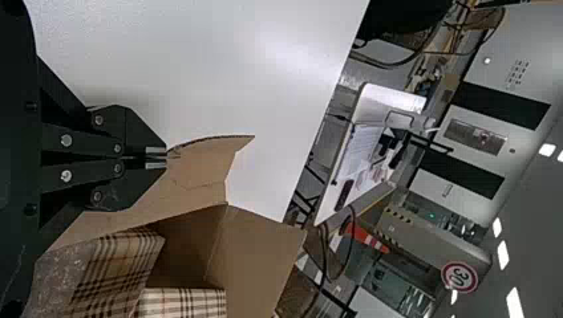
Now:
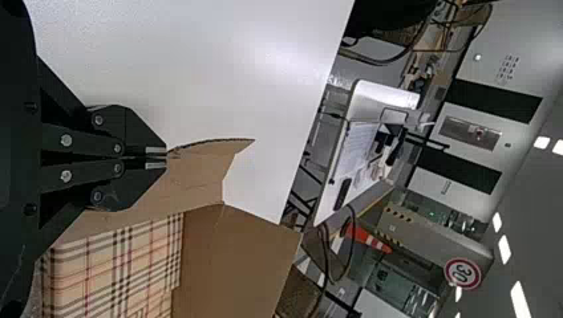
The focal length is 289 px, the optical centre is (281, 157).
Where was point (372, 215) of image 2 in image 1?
[372, 215]
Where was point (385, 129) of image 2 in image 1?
[390, 132]
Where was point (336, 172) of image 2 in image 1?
[339, 174]
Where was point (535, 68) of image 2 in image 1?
[545, 74]
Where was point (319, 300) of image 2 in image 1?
[315, 297]
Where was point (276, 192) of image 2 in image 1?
[280, 192]
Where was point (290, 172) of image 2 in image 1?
[295, 172]
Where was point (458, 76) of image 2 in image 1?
[466, 79]
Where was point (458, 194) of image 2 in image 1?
[459, 197]
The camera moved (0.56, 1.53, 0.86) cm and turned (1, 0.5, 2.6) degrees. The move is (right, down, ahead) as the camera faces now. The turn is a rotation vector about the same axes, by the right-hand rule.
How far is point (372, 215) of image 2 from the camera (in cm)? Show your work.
In image 1: (372, 215)
Lens distortion: small
Without the rotation = (372, 215) rotated by (-1, -0.5, -2.6) degrees = (372, 216)
Disparity in y = 216 - 215 = 1 px, too small to triangulate
Depth by eye ≈ 789.3 cm
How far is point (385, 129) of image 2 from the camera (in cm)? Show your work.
In image 1: (390, 132)
Lens distortion: small
Without the rotation = (390, 132) rotated by (-1, -0.5, -2.6) degrees = (386, 132)
Disparity in y = 132 - 129 = 3 px, too small to triangulate
Depth by eye ≈ 133.2 cm
